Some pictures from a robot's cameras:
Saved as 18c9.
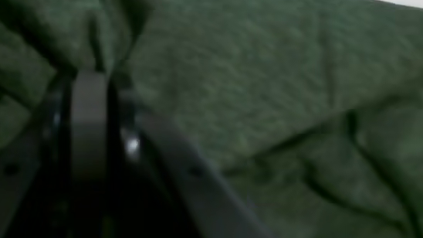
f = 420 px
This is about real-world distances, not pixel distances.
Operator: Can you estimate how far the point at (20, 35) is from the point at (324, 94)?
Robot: about 98 millimetres
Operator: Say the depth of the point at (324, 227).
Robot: about 154 millimetres
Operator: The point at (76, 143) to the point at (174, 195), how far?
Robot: about 27 millimetres
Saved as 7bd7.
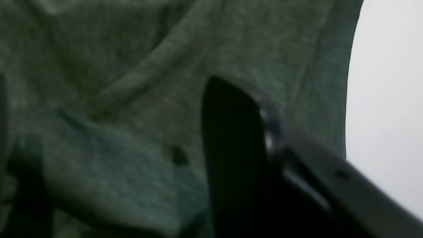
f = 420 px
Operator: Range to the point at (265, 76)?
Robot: about 208 millimetres
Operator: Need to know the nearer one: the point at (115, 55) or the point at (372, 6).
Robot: the point at (115, 55)
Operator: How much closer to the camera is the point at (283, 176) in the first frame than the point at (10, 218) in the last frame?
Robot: 25 millimetres
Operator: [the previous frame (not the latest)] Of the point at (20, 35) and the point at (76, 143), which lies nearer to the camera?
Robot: the point at (76, 143)
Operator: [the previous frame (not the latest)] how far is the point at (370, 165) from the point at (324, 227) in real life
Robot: about 26 millimetres
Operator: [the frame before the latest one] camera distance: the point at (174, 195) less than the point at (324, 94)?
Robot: yes
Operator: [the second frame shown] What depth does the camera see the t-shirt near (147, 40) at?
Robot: about 199 millimetres
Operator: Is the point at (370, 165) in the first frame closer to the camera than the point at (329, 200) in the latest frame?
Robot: no
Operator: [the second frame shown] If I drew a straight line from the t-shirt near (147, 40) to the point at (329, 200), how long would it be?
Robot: about 142 millimetres
